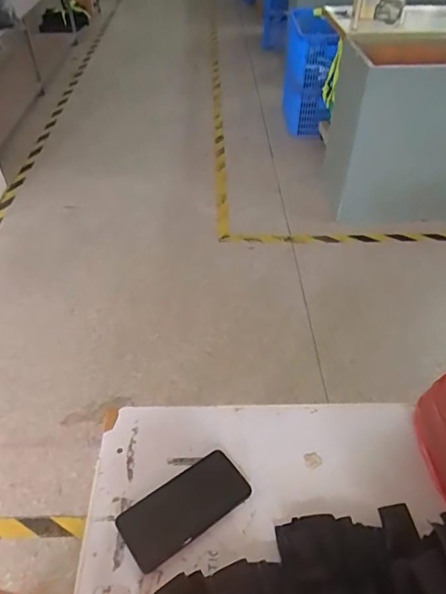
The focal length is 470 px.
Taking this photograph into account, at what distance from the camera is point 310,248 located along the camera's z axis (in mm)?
2263

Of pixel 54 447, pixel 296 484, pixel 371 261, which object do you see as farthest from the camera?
pixel 371 261

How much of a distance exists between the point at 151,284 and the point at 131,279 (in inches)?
4.29

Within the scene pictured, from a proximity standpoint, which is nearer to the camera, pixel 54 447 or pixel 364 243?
pixel 54 447

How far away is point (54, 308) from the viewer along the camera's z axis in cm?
204.3

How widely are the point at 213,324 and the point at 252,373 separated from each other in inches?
10.21

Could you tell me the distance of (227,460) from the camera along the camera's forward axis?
64.6cm

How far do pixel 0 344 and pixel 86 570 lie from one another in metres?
1.574

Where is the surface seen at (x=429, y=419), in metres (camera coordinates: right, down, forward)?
(0.285, 0.170, 0.644)

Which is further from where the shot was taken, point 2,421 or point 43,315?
point 43,315

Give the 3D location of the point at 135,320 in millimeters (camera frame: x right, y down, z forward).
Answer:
(-364, 98, 1946)

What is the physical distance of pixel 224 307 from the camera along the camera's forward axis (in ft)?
6.337

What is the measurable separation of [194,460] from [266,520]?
0.124m

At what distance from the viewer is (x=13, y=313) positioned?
80.02 inches

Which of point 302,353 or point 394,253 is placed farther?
point 394,253

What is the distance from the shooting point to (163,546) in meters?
0.566

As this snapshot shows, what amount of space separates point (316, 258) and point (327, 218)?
27.2cm

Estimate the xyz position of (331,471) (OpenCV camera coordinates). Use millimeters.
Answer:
(150, 241, 643)

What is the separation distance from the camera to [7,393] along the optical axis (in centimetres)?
166.8

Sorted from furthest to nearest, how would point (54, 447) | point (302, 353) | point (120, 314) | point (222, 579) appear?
point (120, 314), point (302, 353), point (54, 447), point (222, 579)

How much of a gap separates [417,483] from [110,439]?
1.387 ft

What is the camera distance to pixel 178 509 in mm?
598

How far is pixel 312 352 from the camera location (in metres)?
1.784
